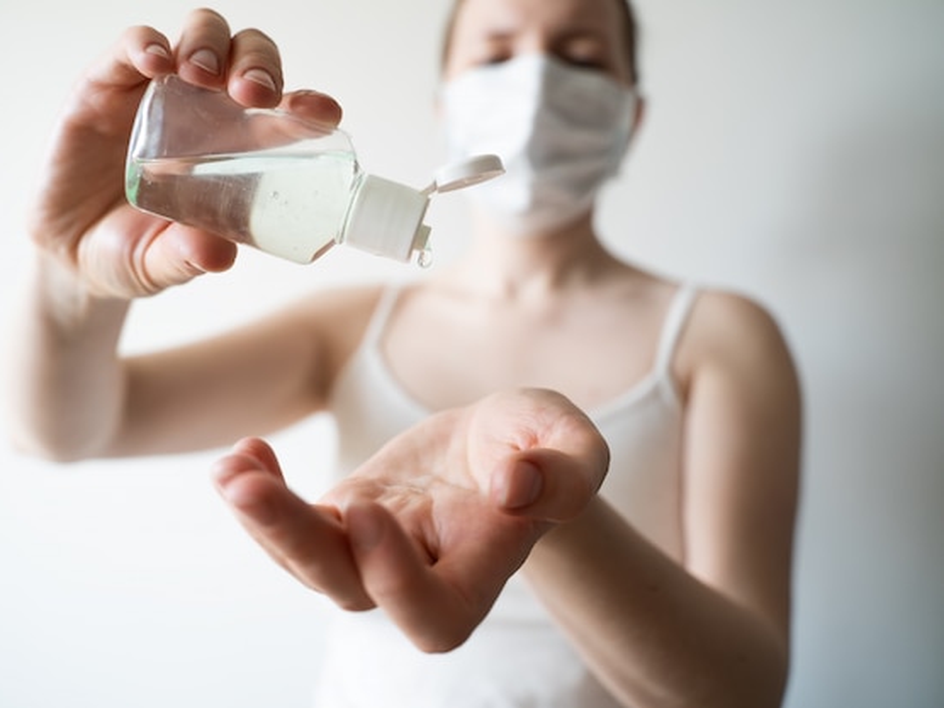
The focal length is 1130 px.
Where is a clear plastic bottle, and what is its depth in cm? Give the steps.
Position in the image: (272, 177)
Endpoints: (133, 140), (428, 228)
Size in the image = √((428 - 133)² + (228 - 140)²) = 308 px
Real size ≈ 11.8 cm
Distance from the camera = focal length · real size / size in the image = 1130 · 11.8 / 308 = 43.3 cm
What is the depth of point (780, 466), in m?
0.627
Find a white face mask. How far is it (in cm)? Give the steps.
Position in the image: (539, 138)
Endpoints: (443, 104), (618, 165)
Size in the image = √((618 - 443)² + (165 - 104)²) = 185 px
Real size ≈ 10.8 cm
Distance from the camera = focal length · real size / size in the image = 1130 · 10.8 / 185 = 66.0 cm
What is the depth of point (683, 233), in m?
0.822
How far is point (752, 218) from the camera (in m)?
0.807
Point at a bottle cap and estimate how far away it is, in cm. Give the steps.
Position in the image: (387, 219)
Endpoints: (354, 199), (427, 243)
Size in the image = √((427 - 354)² + (243 - 199)²) = 85 px
Real size ≈ 3.1 cm
Distance from the camera = focal length · real size / size in the image = 1130 · 3.1 / 85 = 41.2 cm
